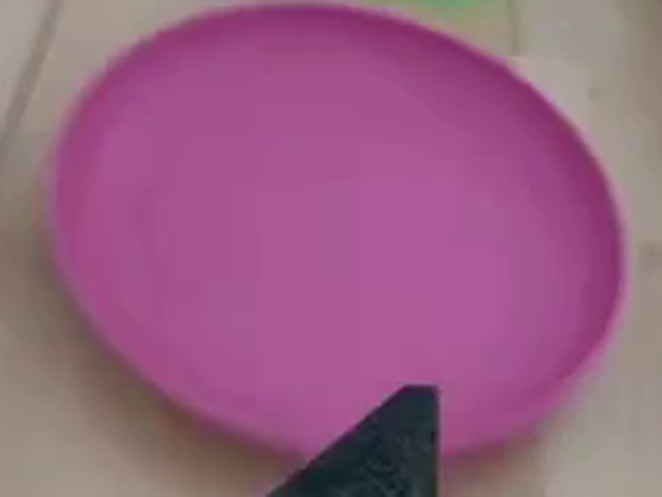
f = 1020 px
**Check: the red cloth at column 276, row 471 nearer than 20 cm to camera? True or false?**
not found

**What is the depth value of the magenta plate at column 338, row 217, in centimetres? Just the number.**
35.8

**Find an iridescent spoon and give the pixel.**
not visible

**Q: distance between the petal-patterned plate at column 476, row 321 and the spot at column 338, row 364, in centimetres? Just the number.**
not in frame

